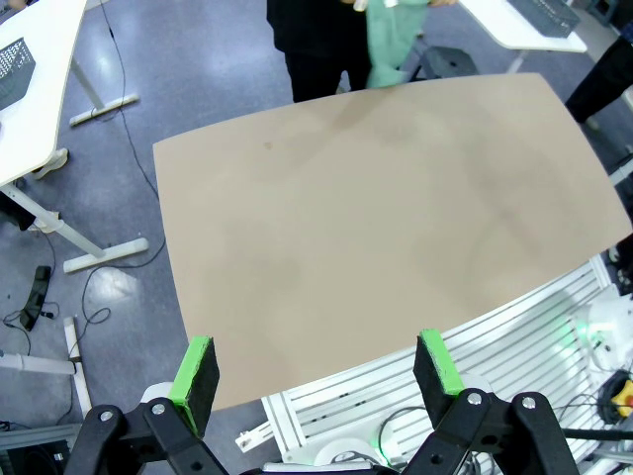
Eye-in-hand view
<question>Tell me the distance from the viewpoint to the spot at (287, 392).
(1) 729 millimetres
(2) 1533 millimetres</question>
<answer>(1)</answer>
<question>The spot at (597, 423) is how far from the camera?
(1) 700 millimetres
(2) 104 millimetres
(3) 371 millimetres
(4) 197 millimetres</question>
<answer>(1)</answer>
<question>Along the viewing direction, how far away is the spot at (528, 132)?
(1) 1368 millimetres
(2) 517 millimetres
(3) 2226 millimetres
(4) 841 millimetres</question>
<answer>(4)</answer>
<question>distance camera the spot at (83, 285)
(1) 2891 millimetres
(2) 414 millimetres
(3) 1513 millimetres
(4) 792 millimetres</question>
<answer>(3)</answer>
<question>Estimate the depth separation of the spot at (82, 264) relative to the spot at (293, 404).
(1) 224 millimetres
(2) 787 millimetres
(3) 1475 millimetres
(4) 420 millimetres</question>
<answer>(2)</answer>
<question>what is distance of the spot at (332, 410) to the camera
(1) 343 millimetres
(2) 163 millimetres
(3) 1509 millimetres
(4) 719 millimetres</question>
<answer>(4)</answer>
<question>Estimate how far the spot at (597, 423) lies from the spot at (293, 404) in the physical scene.
(1) 879 millimetres
(2) 501 millimetres
(3) 286 millimetres
(4) 1540 millimetres</question>
<answer>(1)</answer>
